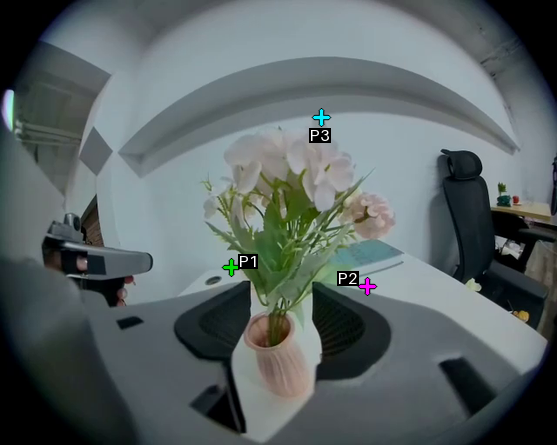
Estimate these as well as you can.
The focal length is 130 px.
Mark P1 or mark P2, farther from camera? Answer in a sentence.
My answer is mark P1.
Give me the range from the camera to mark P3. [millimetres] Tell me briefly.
About 448 millimeters.
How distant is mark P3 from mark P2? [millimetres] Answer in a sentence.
I'd say 621 millimeters.
